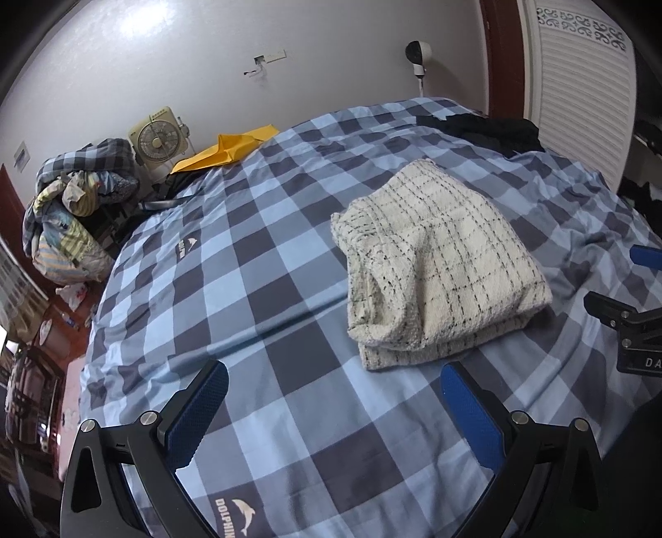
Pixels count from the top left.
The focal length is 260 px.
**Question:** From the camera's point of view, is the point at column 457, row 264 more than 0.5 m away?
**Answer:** Nope

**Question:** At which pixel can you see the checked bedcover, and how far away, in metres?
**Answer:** column 289, row 289, 0.381 m

